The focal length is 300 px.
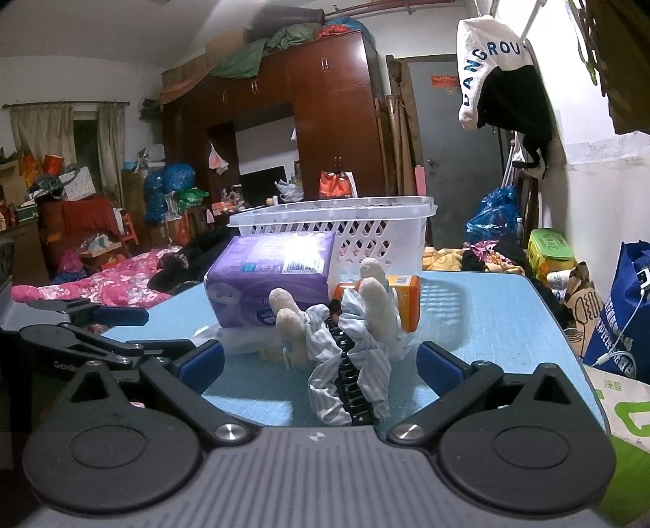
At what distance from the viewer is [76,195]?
2199 millimetres

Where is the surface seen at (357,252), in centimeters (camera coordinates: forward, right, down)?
(36.0, 4.2, -2.3)

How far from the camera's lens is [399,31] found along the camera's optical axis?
7.601 feet

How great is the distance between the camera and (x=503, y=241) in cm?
119.4

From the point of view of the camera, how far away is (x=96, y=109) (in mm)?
2525

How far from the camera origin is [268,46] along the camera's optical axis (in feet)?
7.738

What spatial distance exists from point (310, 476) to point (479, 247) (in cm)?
143.5

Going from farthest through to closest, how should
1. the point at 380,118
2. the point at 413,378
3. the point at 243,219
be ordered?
the point at 380,118 > the point at 243,219 > the point at 413,378

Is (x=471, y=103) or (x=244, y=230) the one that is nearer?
(x=244, y=230)

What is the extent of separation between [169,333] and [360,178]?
7.795ft

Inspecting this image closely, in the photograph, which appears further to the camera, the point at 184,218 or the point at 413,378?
the point at 184,218

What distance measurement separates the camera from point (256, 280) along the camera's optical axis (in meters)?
0.264

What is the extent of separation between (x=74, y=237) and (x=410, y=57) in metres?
3.726

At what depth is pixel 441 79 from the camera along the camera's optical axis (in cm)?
219.6

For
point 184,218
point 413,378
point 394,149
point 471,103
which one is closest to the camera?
point 413,378

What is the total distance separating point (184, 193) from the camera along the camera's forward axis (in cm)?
295.6

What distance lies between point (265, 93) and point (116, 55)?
2.298 m

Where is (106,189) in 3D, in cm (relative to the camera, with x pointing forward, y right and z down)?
(283.5, -256.7, -98.3)

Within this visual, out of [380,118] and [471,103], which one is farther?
[380,118]

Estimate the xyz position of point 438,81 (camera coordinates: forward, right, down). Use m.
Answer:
(2.215, 1.051, -1.724)

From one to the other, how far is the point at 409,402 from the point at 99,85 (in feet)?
14.156

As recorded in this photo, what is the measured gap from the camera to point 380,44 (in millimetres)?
2448

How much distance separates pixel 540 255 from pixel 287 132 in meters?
2.844
